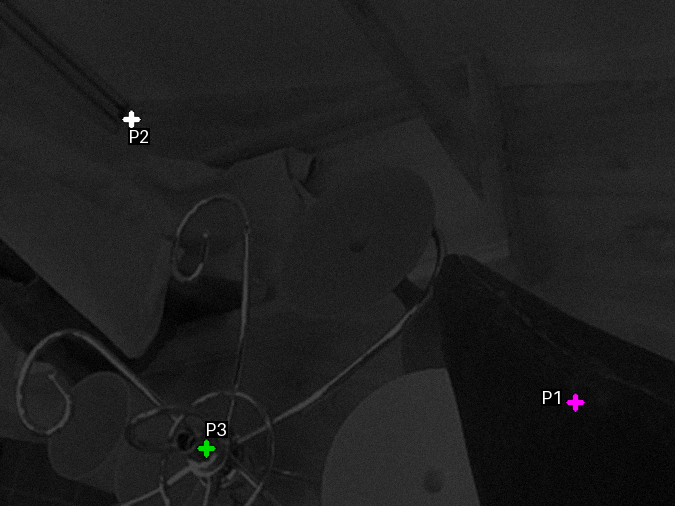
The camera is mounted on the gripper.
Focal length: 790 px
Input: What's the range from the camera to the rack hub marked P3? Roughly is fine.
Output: Roughly 32 centimetres.
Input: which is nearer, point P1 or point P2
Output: Point P1.
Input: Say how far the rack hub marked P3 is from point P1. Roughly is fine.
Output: Roughly 24 centimetres.
